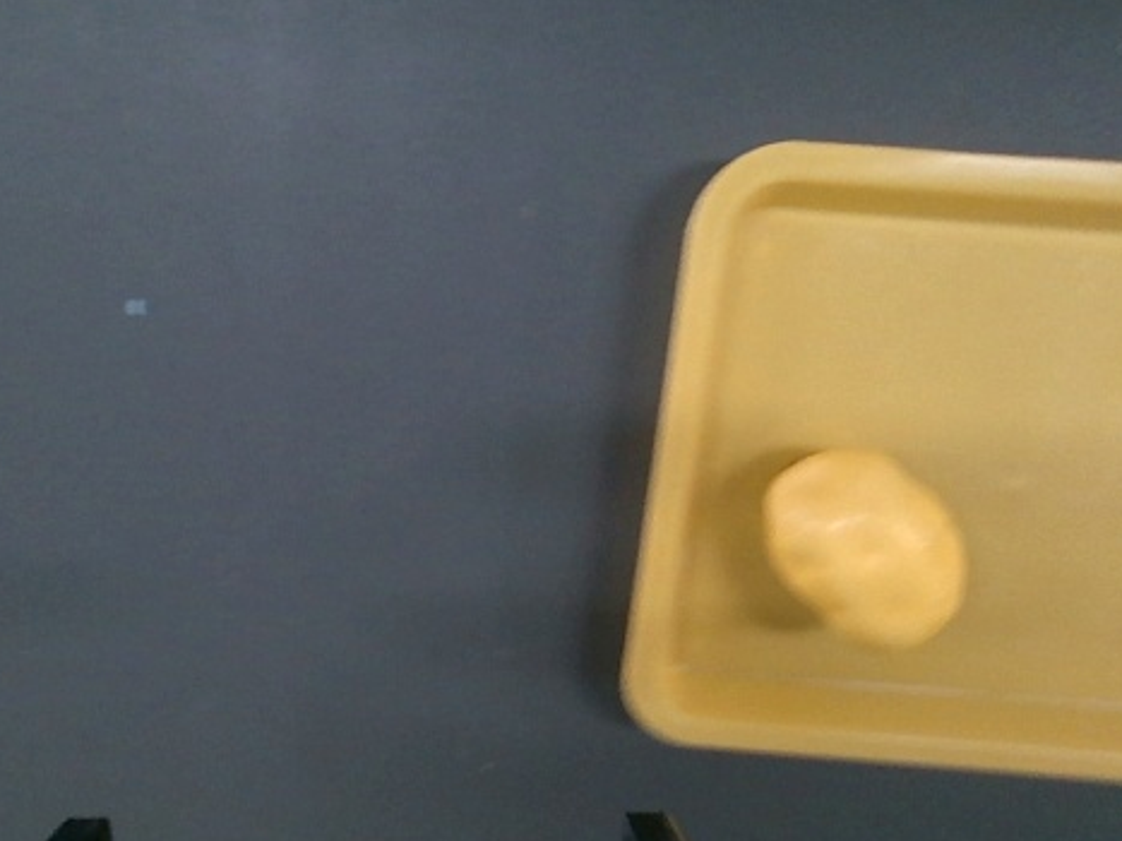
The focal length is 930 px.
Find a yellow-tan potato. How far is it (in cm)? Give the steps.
Position in the image: (863, 541)
Endpoints: (789, 468), (943, 623)
Size in the image = √((943 - 789)² + (623 - 468)²) = 218 px
Real size ≈ 9.1 cm
Depth = focal length · real size / size in the image = 930 · 9.1 / 218 = 38.8 cm
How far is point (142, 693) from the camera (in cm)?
47.6
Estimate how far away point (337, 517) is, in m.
0.439
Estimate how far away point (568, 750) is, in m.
0.472
